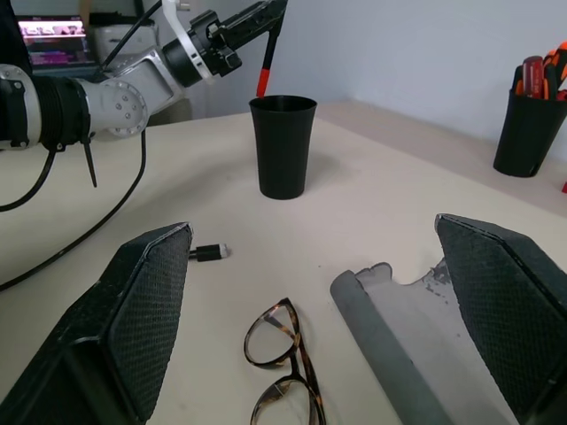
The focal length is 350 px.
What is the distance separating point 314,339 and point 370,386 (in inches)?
2.02

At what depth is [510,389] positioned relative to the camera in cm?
6.9

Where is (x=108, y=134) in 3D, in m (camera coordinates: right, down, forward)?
(-0.169, -0.078, 0.343)

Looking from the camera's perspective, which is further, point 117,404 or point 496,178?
point 496,178

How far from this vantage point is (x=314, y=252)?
0.354m

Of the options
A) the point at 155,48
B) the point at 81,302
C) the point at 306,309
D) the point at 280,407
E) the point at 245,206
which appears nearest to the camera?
the point at 81,302

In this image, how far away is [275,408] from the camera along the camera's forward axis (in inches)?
8.60

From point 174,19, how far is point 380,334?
0.340 meters

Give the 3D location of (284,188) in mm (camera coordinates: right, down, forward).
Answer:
(7, -30, 438)

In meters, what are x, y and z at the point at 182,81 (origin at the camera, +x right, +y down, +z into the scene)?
(-0.103, -0.140, 0.370)

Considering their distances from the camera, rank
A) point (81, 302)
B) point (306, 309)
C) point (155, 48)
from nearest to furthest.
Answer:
point (81, 302) < point (306, 309) < point (155, 48)

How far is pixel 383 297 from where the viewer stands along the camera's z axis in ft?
0.982

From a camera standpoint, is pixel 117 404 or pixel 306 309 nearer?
pixel 117 404

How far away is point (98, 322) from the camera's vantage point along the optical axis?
0.187 ft

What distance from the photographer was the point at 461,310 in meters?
0.089

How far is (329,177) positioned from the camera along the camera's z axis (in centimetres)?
51.0

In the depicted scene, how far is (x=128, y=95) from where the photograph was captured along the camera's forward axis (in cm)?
34.0

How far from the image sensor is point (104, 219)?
1.307 feet

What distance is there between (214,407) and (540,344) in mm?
206

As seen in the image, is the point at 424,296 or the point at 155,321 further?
the point at 424,296

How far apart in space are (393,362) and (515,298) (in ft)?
0.587

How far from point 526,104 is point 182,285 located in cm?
53.5

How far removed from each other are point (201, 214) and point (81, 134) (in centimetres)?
15.3
